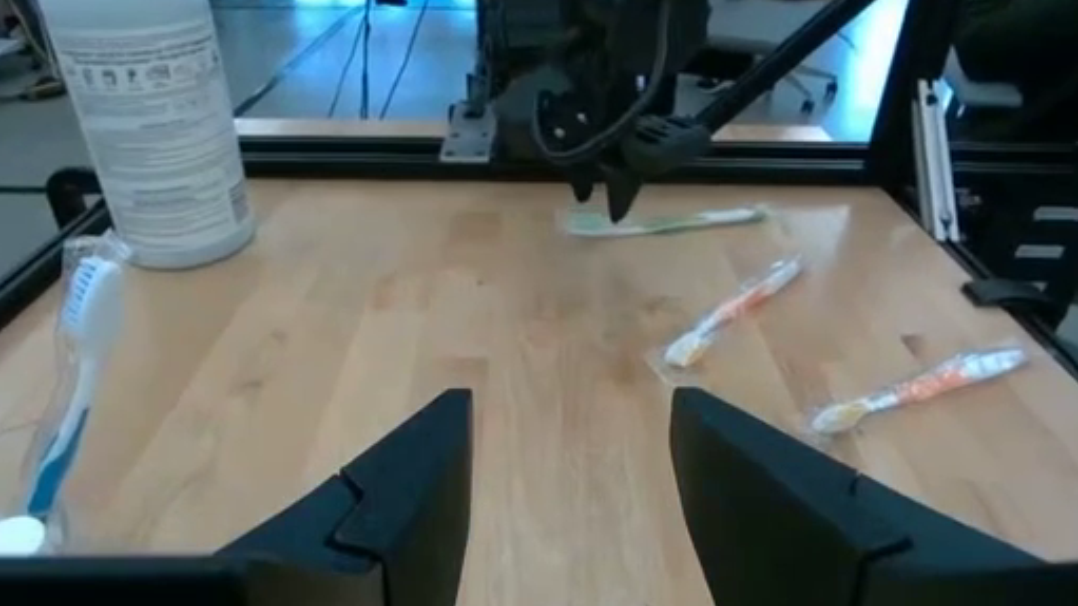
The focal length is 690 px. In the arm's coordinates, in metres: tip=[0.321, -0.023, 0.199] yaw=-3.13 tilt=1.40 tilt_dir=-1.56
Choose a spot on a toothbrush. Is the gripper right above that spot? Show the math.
Toothbrush: at (93, 298)
Going straight down, the gripper lands: below the picture
Offset right in the picture ≈ -0.141 m
Offset up in the picture ≈ 0.100 m
Picture right, in the arm's axes = (cos(yaw), sin(yaw)) = (cos(-3.13), sin(-3.13)) = (-1.000, -0.012)
Picture up, in the arm's axes = (-sin(yaw), cos(yaw)) = (0.012, -1.000)
Move = offset right × picture right + offset up × picture up = -0.141 × (-1.000, -0.012) + 0.100 × (0.012, -1.000) = (0.142, -0.098) m
Target = tip + move = (0.321, -0.023) + (0.142, -0.098) = (0.463, -0.121) m
Distance to move = √(0.142² + (-0.098)²) = 0.173 m
Lined up (within 0.02 m)? 0.173 ≥ 0.02, so no
